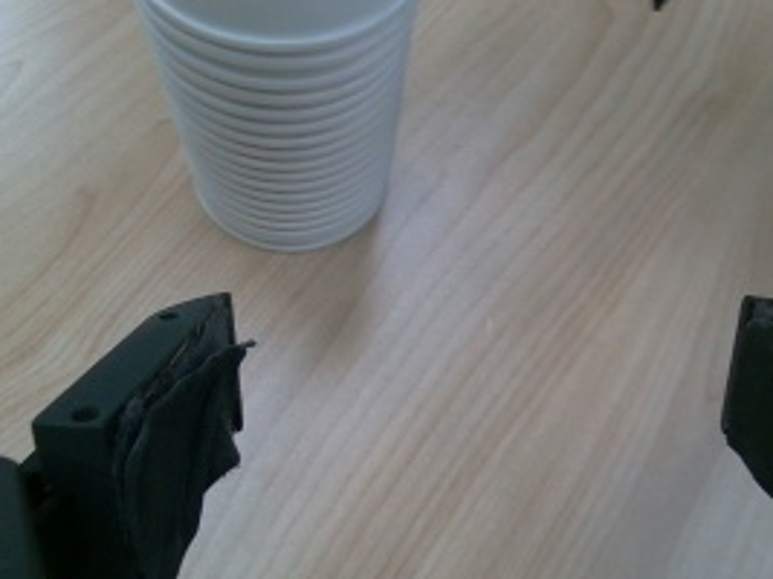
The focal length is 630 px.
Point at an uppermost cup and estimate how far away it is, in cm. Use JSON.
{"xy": [264, 13], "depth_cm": 13.4}
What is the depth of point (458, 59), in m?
0.27
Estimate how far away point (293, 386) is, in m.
0.21
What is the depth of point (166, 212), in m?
0.22
